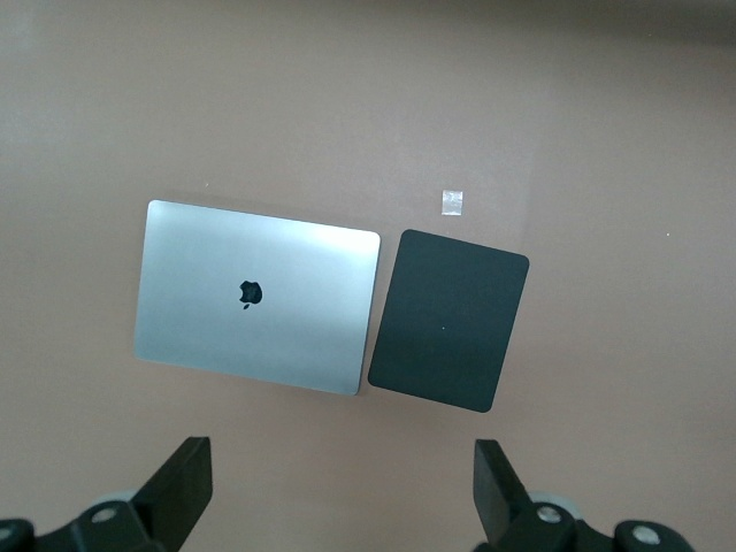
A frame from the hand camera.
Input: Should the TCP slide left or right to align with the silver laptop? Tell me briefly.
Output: Looks like left.
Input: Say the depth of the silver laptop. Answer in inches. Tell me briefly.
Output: 22.3 in from the camera.
